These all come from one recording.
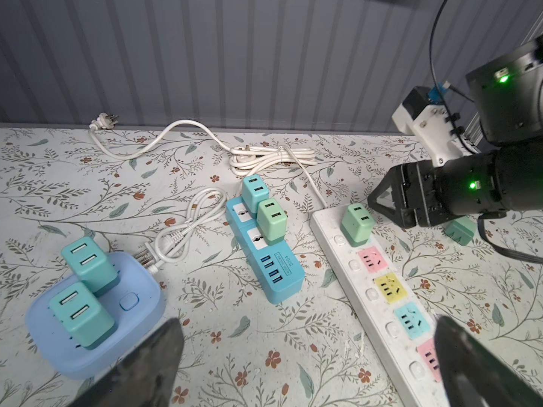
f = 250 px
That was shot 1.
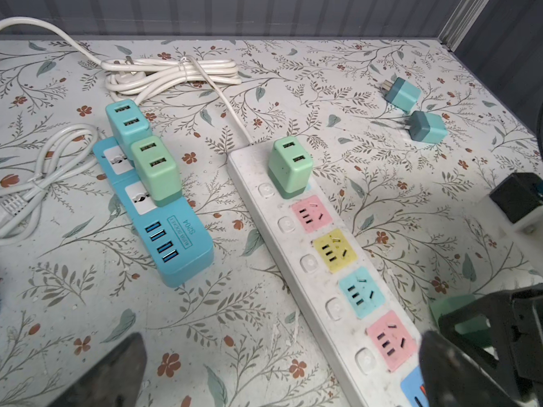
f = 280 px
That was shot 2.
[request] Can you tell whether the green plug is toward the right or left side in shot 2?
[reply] left
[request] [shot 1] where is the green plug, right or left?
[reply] right
